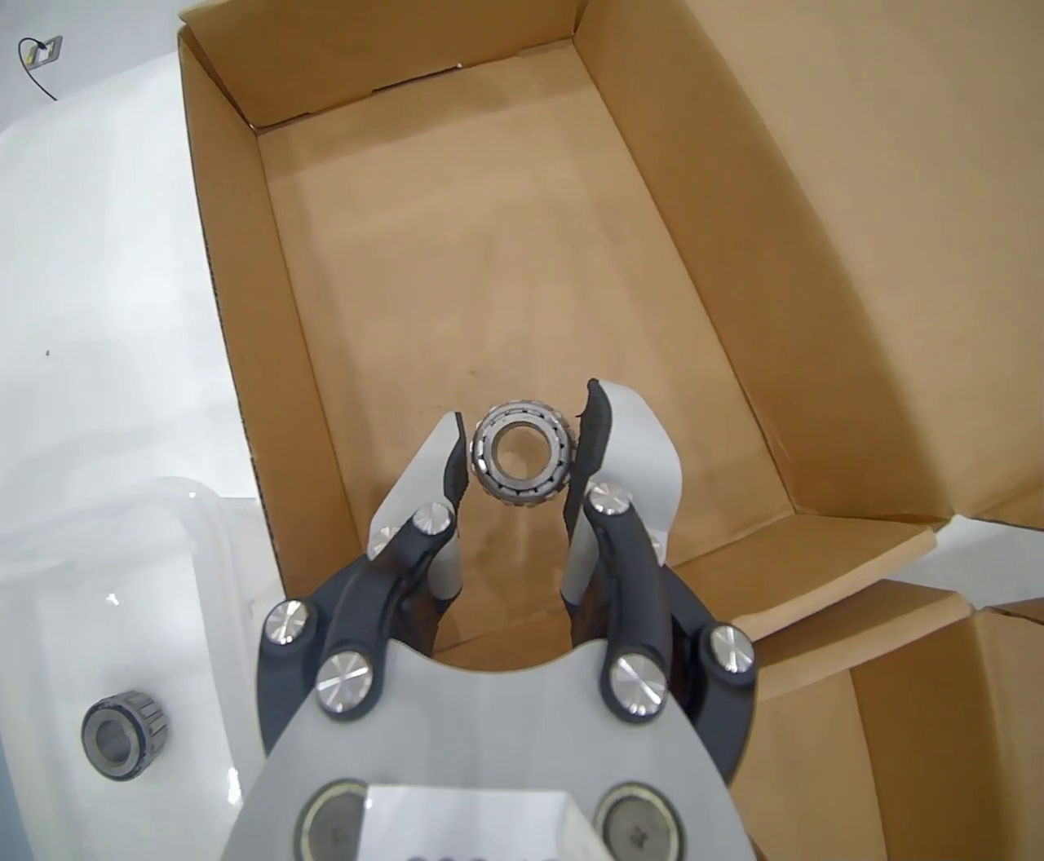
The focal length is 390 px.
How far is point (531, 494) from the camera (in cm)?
11.9
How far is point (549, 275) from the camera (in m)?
0.196
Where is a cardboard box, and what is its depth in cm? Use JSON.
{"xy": [451, 205], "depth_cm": 20.3}
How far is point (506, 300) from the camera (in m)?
0.194
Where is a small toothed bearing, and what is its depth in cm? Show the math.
Position in the image: (498, 483)
Opposite edges: (522, 400), (522, 505)
Size in the image = 505 - 400 = 105 px
Actual size: about 3.2 cm
Distance from the camera = focal length * actual size / size in the image = 390 * 3.2 / 105 = 11.9 cm
